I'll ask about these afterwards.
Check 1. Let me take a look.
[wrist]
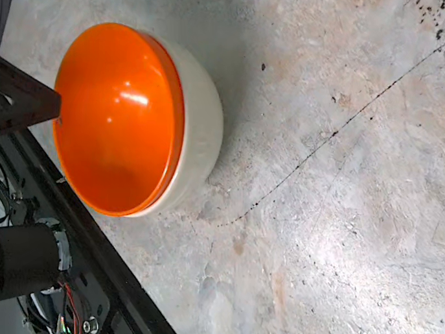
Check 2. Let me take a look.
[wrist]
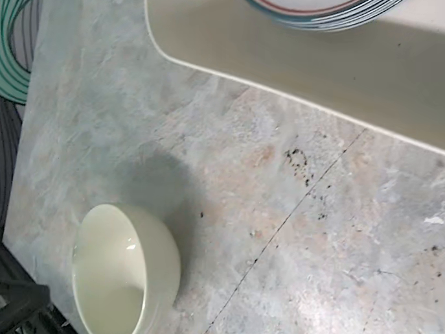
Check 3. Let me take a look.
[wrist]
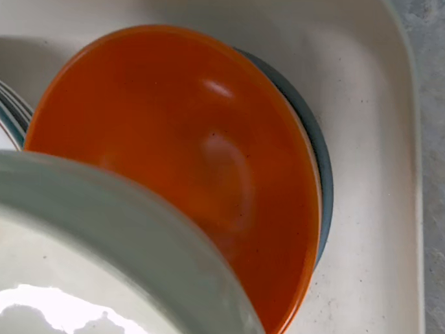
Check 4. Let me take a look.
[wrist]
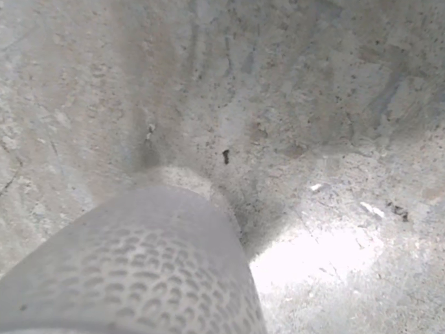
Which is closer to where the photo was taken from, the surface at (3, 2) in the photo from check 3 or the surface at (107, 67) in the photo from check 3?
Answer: The surface at (107, 67) in the photo from check 3.
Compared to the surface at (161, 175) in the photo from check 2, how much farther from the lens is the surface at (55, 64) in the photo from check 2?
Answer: 15.6 cm.
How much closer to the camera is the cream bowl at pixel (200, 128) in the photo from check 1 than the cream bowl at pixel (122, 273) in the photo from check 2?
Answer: 18.4 cm.
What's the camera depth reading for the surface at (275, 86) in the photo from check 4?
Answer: 13.5 cm.
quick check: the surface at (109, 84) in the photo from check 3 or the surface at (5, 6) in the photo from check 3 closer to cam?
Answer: The surface at (109, 84) in the photo from check 3.
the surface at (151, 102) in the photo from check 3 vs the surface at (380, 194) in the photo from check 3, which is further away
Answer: The surface at (380, 194) in the photo from check 3.
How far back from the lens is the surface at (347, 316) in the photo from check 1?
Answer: 25.5 cm.
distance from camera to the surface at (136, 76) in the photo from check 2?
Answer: 47.2 cm.
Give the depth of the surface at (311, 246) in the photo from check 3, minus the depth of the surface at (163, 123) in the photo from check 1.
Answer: -14.9 cm.
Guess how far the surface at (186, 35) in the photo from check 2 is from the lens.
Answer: 34.1 cm.
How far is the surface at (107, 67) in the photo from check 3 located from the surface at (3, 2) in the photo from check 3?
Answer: 6.4 cm.
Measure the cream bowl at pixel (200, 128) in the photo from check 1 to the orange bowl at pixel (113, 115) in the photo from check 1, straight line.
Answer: 8.0 cm.
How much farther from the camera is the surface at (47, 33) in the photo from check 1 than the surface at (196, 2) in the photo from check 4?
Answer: 36.2 cm.
